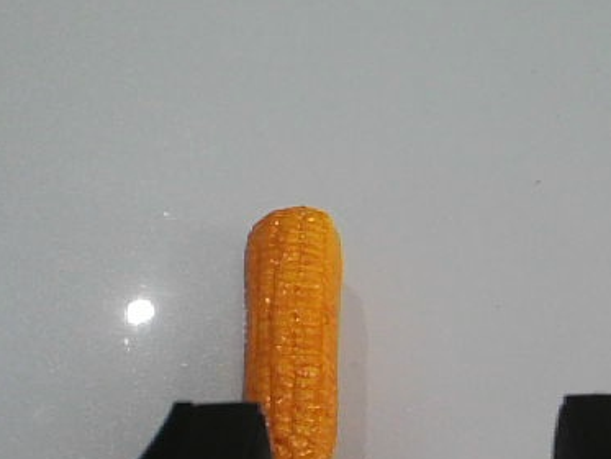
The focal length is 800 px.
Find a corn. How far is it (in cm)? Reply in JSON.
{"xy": [295, 243], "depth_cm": 35.4}
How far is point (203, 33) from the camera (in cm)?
49.3
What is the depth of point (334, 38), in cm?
49.8
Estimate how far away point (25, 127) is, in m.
0.441
